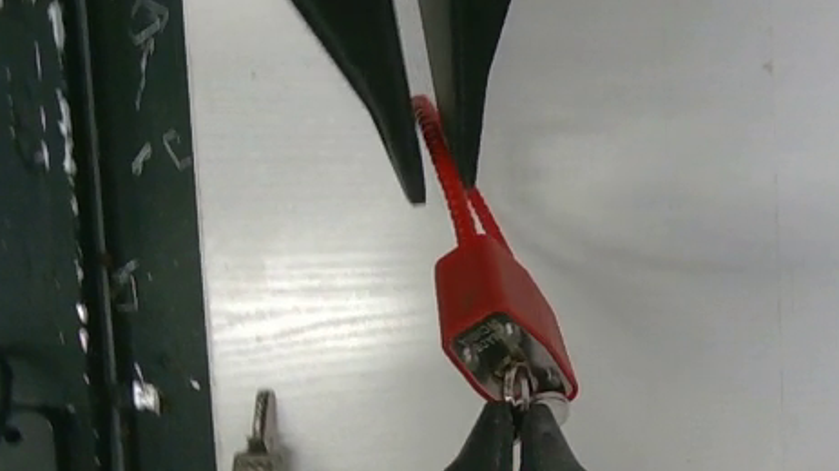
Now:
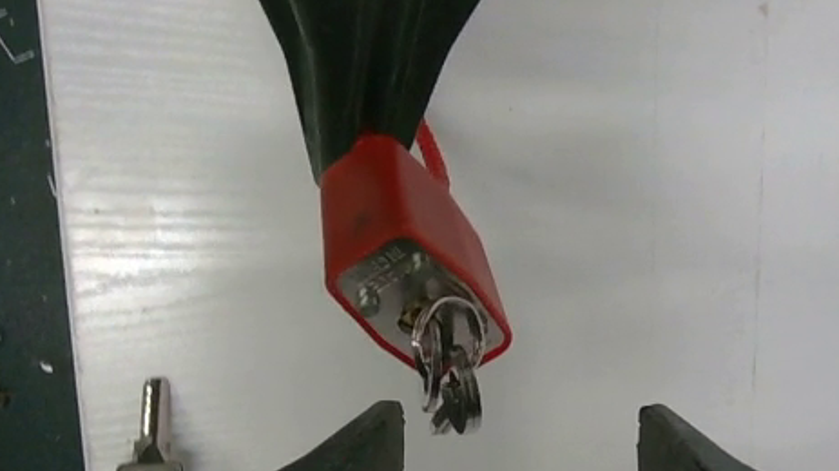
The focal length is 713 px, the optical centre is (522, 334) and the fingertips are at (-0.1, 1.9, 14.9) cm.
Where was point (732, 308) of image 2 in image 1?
[760, 335]
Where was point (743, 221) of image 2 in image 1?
[765, 254]
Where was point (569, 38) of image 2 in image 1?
[590, 103]
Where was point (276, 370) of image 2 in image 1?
[352, 384]
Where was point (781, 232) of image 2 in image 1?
[804, 262]
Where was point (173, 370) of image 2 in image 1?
[276, 383]
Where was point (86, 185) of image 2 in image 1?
[219, 249]
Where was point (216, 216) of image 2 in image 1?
[309, 268]
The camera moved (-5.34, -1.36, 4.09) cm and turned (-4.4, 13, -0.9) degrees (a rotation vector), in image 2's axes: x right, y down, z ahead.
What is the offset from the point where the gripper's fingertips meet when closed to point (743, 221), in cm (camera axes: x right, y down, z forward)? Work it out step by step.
In image 1: (765, 254)
Lens distortion: small
Without the rotation = (765, 254) rotated by (4.4, -13, 0.9) degrees = (598, 206)
Parallax in x = 598 - 743 = -145 px
Pixels from centre = 598 - 522 = 76 px
Depth = (focal length · move right - pixels from centre · move ahead) / parallax = (713 · (-5.34) - 76 · 4.09) / (-145) = (-3807.42 - 310.84) / (-145) = -4118.26 / (-145) = 28.4 cm
Right of the camera = (x - centre x) · depth / focal length = (743 - 522) · 28.4 / 713 = 8.8 cm
Down from the camera = (y - centre y) · depth / focal length = (221 - 334) · 28.4 / 713 = -4.5 cm
From the fingertips = (right, down, depth) - fingertips = (8.8, -4.5, 28.4) - (-0.1, 1.9, 14.9) = (8.9, -6.4, 13.5) cm
Between the fingers? no
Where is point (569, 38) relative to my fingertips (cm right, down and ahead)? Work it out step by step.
In image 1: (590, 103)
Lens distortion: small
Without the rotation = (590, 103) rotated by (4.4, -13, 0.9) degrees = (431, 40)
Parallax in x = 431 - 569 = -138 px
Pixels from centre = 431 - 522 = -91 px
Depth = (focal length · move right - pixels from centre · move ahead) / parallax = (713 · (-5.34) - (-91) · 4.09) / (-138) = (-3807.42 - (-372.19)) / (-138) = -3435.23 / (-138) = 24.9 cm
Right of the camera = (x - centre x) · depth / focal length = (569 - 522) · 24.9 / 713 = 1.6 cm
Down from the camera = (y - centre y) · depth / focal length = (38 - 334) · 24.9 / 713 = -10.3 cm
From the fingertips = (right, down, depth) - fingertips = (1.6, -10.3, 24.9) - (-0.1, 1.9, 14.9) = (1.7, -12.2, 10.0) cm
Between the fingers? no
